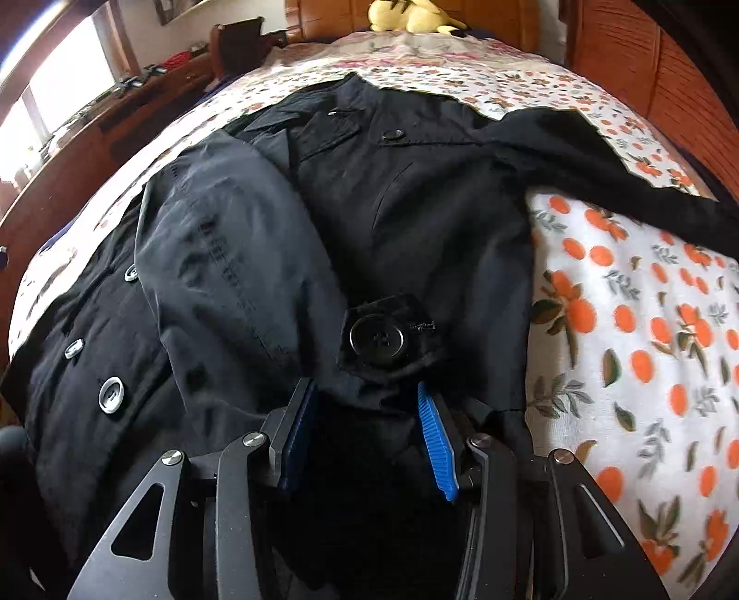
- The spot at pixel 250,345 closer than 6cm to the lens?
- No
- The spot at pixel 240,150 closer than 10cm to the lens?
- No
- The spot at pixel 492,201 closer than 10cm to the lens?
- No
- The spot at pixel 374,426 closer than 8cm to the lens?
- No
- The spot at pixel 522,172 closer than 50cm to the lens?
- Yes
